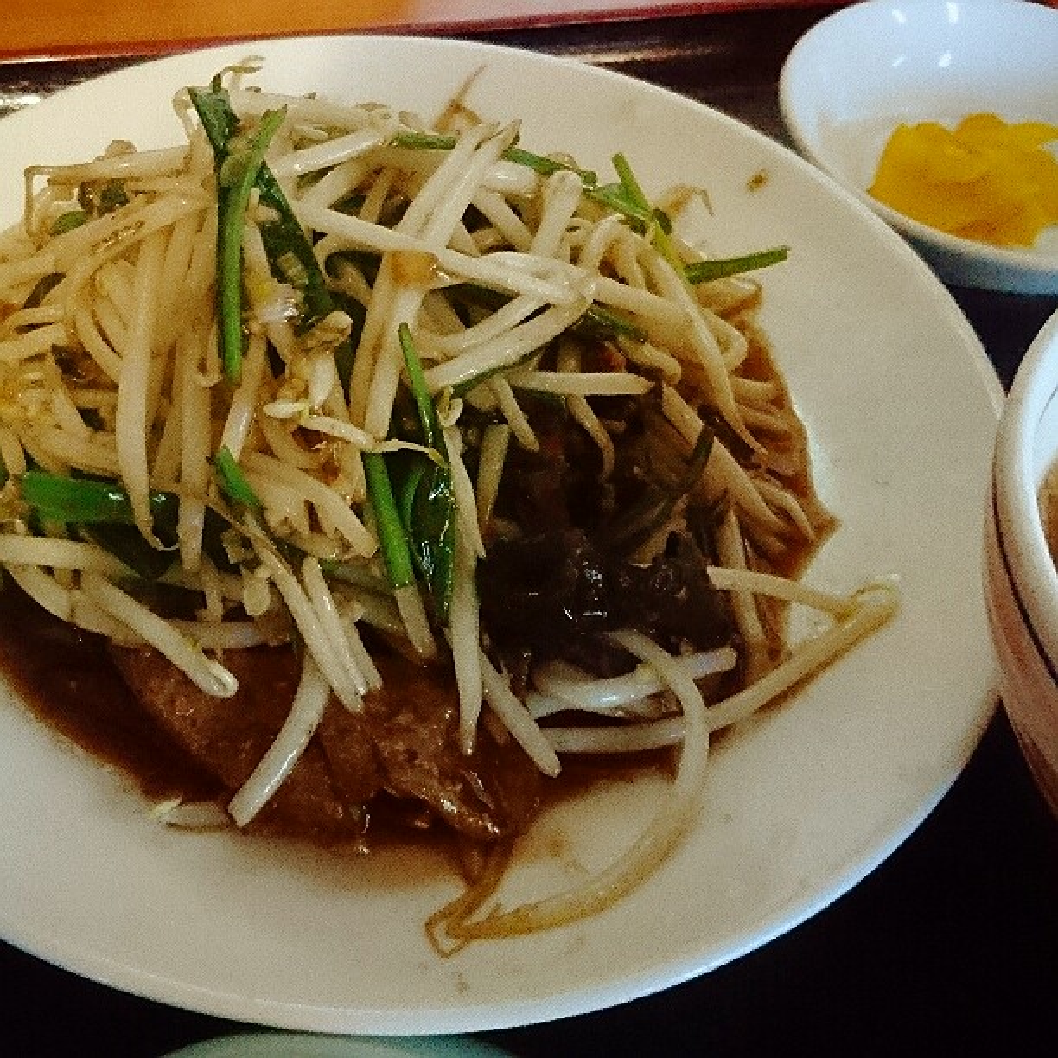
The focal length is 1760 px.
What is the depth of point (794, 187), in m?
0.453
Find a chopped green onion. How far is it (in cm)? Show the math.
Location: (83, 500)
Edges: (21, 491), (173, 507)
Size in pixels = √((173 − 21)² + (507 − 491)²) = 153 px
Physical size ≈ 3.1 cm
Depth = focal length × physical size ÷ size in pixels = 1760 × 3.1 ÷ 153 = 35.7 cm
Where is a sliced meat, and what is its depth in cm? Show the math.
Location: (341, 745)
Edges: (133, 694), (538, 794)
Size in pixels = √((538 − 133)² + (794 − 694)²) = 417 px
Physical size ≈ 8.7 cm
Depth = focal length × physical size ÷ size in pixels = 1760 × 8.7 ÷ 417 = 36.7 cm
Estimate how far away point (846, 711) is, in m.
0.359
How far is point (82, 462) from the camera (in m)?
0.365
